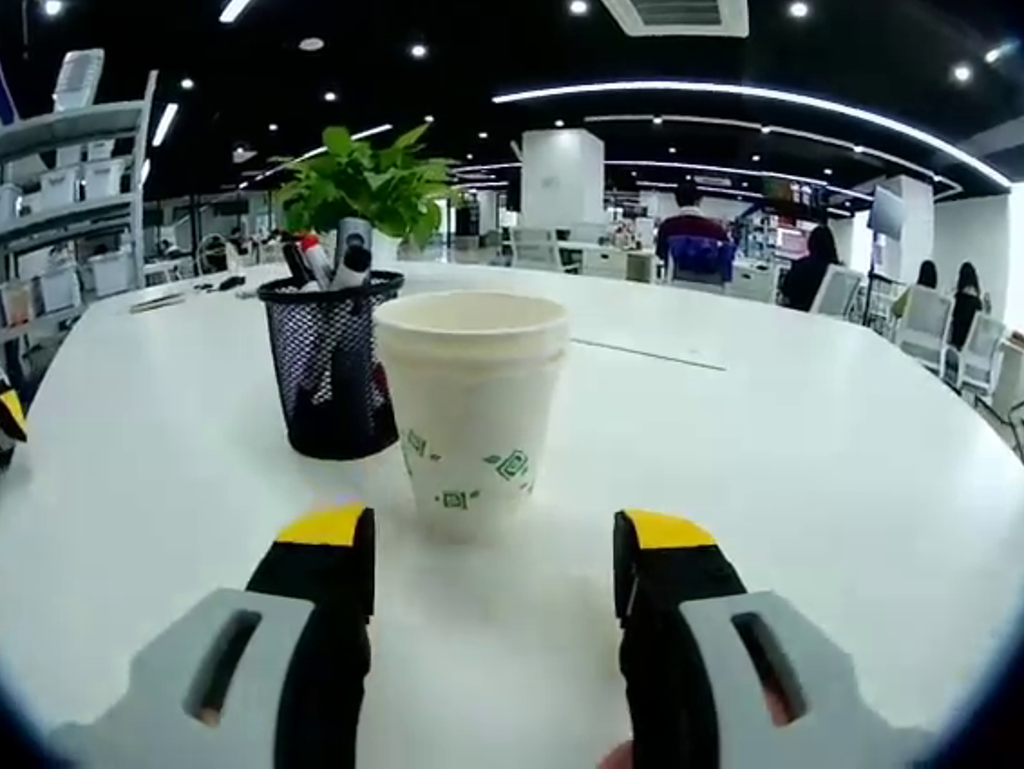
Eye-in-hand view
To grasp the paper cup at (x=471, y=360), what opening width is needed?

~5.5 cm

Which is further off, the plant at (x=330, y=180) or the paper cup at (x=471, y=360)?

the plant

Give me the direct distance from the pen holder at (x=330, y=375) to the paper cup at (x=471, y=360).

~10.4 cm

